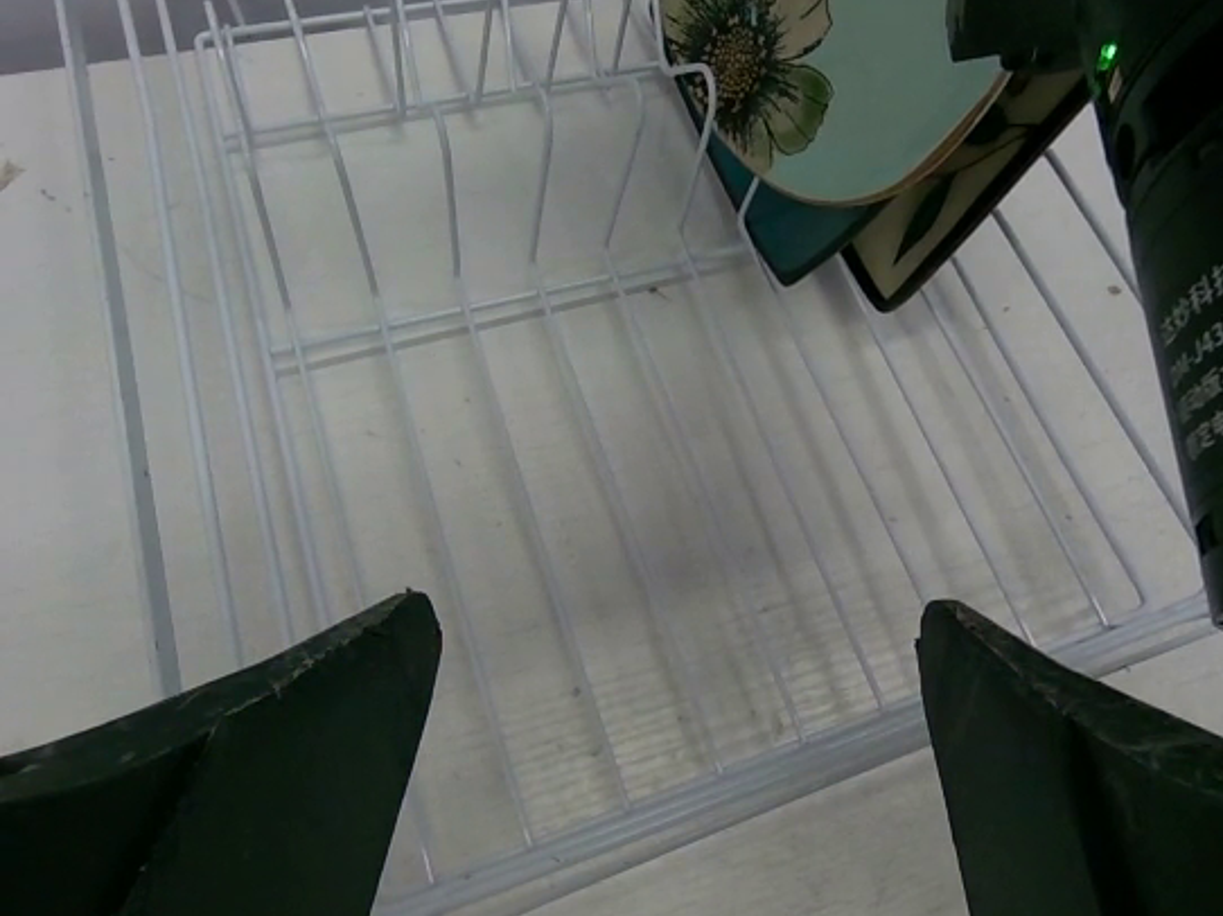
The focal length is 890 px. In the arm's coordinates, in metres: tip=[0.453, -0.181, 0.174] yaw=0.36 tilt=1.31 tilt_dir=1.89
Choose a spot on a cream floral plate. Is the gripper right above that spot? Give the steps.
Cream floral plate: pixel (845, 98)
Spot straight below the gripper: (617, 763)
Error right in the picture ≈ 0.059 m
Error up in the picture ≈ 0.197 m
Picture right, in the arm's axes = (cos(yaw), sin(yaw)) = (cos(0.36), sin(0.36)) = (0.936, 0.352)
Picture up, in the arm's axes = (-sin(yaw), cos(yaw)) = (-0.352, 0.936)
Move = error right · picture right + error up · picture up = 0.059 · (0.936, 0.352) + 0.197 · (-0.352, 0.936) = (-0.014, 0.205) m
New position = tip + move = (0.453, -0.181) + (-0.014, 0.205) = (0.439, 0.024) m
Length of the move = √((-0.014)² + 0.205²) = 0.205 m
Lined up (within 0.02 m)? 0.205 ≥ 0.02, so no
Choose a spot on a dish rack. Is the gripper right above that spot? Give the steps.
Dish rack: pixel (459, 341)
Spot straight below the gripper: (617, 763)
Error right in the picture ≈ -0.068 m
Error up in the picture ≈ 0.156 m
Picture right, in the arm's axes = (cos(yaw), sin(yaw)) = (cos(0.36), sin(0.36)) = (0.936, 0.352)
Picture up, in the arm's axes = (-sin(yaw), cos(yaw)) = (-0.352, 0.936)
Move = error right · picture right + error up · picture up = -0.068 · (0.936, 0.352) + 0.156 · (-0.352, 0.936) = (-0.119, 0.122) m
New position = tip + move = (0.453, -0.181) + (-0.119, 0.122) = (0.334, -0.059) m
Length of the move = √((-0.119)² + 0.122²) = 0.170 m
Lined up (within 0.02 m)? 0.170 ≥ 0.02, so no
